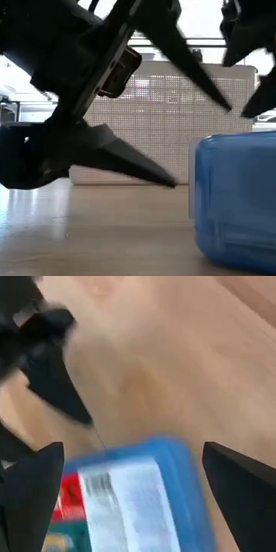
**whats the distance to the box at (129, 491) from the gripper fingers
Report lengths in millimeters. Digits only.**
74

